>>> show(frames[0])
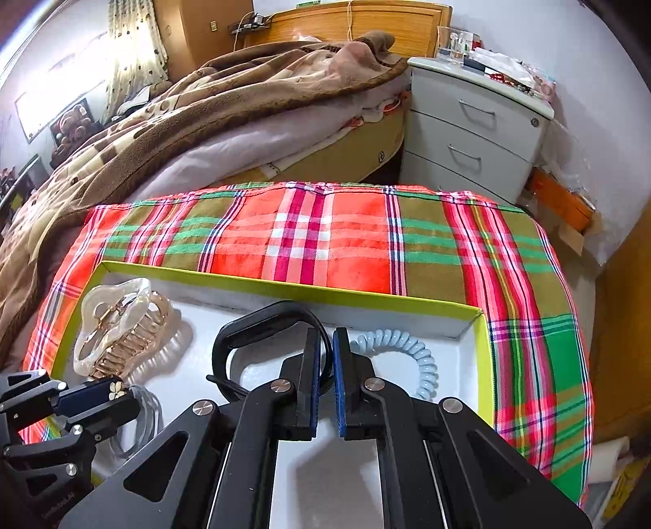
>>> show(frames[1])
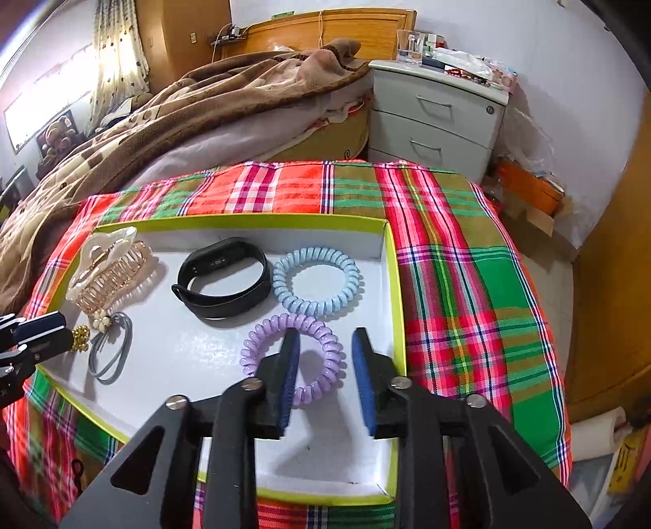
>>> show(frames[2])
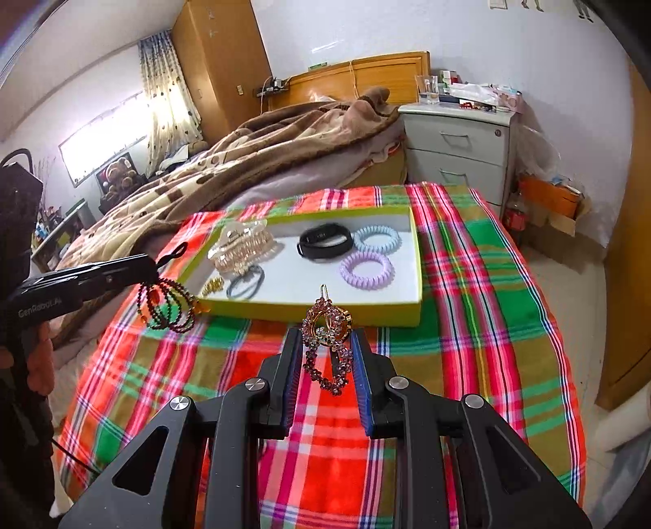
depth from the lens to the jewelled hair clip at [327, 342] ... 0.12 m
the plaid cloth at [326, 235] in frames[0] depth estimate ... 0.18 m
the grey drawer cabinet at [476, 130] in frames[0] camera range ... 0.48 m
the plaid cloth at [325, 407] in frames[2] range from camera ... 0.17 m
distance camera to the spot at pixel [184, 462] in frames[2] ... 0.04 m
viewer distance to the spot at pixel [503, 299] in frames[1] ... 0.14 m
